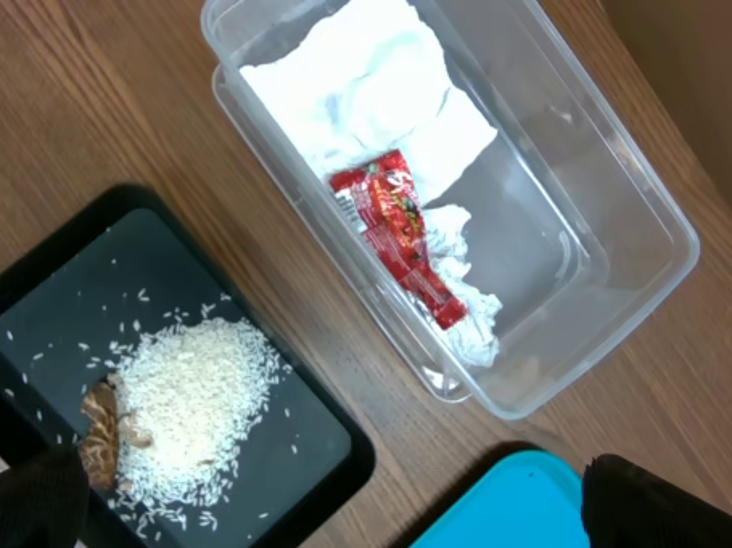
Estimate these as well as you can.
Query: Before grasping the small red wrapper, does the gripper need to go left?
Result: No.
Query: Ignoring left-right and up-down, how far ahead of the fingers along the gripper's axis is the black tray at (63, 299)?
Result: 26.2 centimetres.
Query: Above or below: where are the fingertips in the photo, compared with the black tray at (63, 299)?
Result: Below.
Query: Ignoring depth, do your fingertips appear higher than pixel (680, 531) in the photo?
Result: Yes.
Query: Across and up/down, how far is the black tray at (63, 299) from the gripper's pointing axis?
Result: Left: 19.8 centimetres, down: 9.8 centimetres.
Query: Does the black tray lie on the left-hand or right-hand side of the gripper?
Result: Left.
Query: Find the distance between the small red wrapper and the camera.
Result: 38.0 centimetres.
